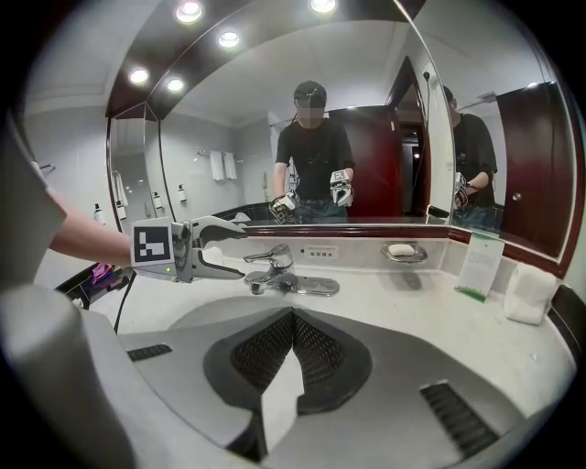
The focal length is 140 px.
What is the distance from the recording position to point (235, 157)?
1661 millimetres

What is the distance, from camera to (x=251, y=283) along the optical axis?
0.23 m

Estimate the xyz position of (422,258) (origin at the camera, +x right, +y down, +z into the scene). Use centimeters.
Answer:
(27.4, 4.6, 23.2)

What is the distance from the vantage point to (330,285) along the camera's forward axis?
1.078 feet

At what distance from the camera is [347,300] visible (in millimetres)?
277

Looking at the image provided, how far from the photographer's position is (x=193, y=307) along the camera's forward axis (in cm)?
29.2

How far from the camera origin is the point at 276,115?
1.49 metres

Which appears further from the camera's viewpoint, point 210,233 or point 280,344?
point 210,233

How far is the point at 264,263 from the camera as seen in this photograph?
1.561ft

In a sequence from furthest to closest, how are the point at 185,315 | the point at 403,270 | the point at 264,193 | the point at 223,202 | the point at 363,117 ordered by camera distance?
the point at 264,193
the point at 223,202
the point at 363,117
the point at 403,270
the point at 185,315

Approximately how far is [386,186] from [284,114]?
5.161ft

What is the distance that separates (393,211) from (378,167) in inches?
20.57

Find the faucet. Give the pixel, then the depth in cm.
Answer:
(274,271), 30.3 cm

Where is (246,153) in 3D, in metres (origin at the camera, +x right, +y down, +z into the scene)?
(-0.658, -1.160, 1.689)

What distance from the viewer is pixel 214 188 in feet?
4.77

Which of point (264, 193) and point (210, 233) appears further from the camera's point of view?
point (264, 193)

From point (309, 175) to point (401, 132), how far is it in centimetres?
124.9

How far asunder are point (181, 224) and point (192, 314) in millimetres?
240
